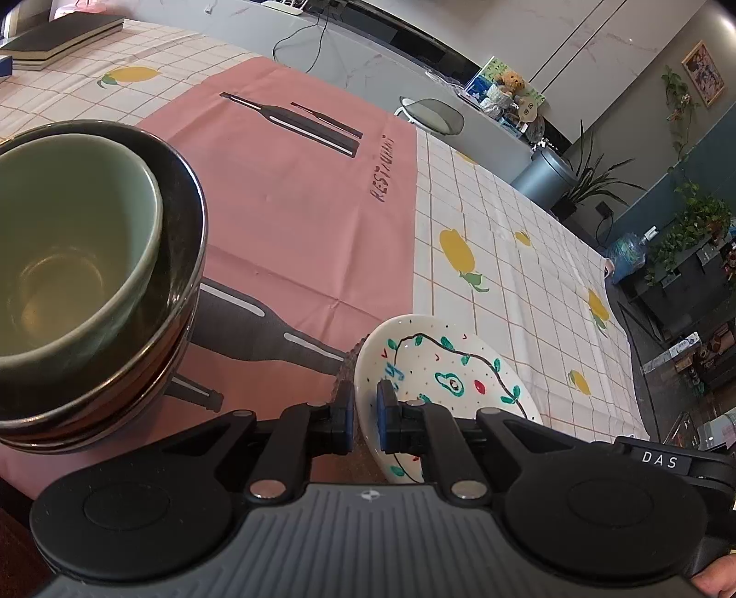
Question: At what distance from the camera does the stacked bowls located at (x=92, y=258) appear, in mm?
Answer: Looks like 108 millimetres.

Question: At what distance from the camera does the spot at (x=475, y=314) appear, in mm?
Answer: Looks like 312 millimetres.

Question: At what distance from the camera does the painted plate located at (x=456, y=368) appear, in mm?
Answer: Looks like 214 millimetres.

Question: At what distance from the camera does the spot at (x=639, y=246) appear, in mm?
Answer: Looks like 1888 millimetres.

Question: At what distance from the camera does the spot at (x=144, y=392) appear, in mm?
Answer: Looks like 85 millimetres.

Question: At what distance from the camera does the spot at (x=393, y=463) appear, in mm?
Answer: Looks like 149 millimetres.

